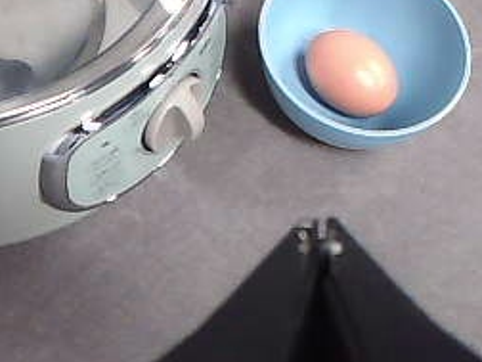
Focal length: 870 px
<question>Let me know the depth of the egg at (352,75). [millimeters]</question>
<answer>The depth is 487 millimeters.</answer>
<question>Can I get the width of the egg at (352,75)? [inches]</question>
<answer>I'd estimate 2.3 inches.</answer>
